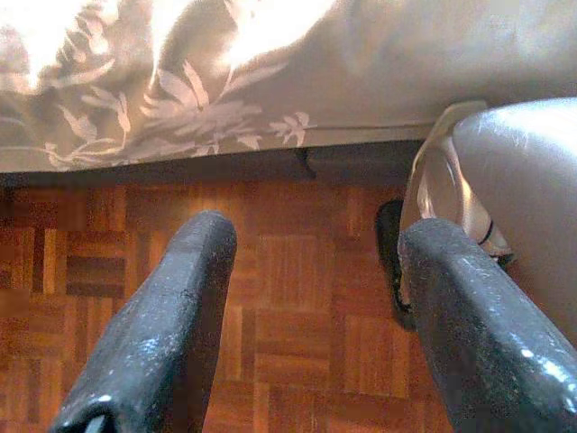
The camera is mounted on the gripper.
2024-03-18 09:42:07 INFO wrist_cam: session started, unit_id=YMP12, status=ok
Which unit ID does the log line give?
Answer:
The unit ID is YMP12.
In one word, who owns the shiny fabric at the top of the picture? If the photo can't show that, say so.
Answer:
Unknown
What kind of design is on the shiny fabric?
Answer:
It has a pale pattern of leaves and flowers.
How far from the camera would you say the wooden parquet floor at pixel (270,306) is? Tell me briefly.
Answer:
Roughly 26.7 inches from the viewpoint.
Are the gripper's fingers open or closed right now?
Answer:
The gripper is open, with a wide gap between its two fingers.
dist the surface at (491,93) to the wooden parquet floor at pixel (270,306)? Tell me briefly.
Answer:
Around 21.3 inches.
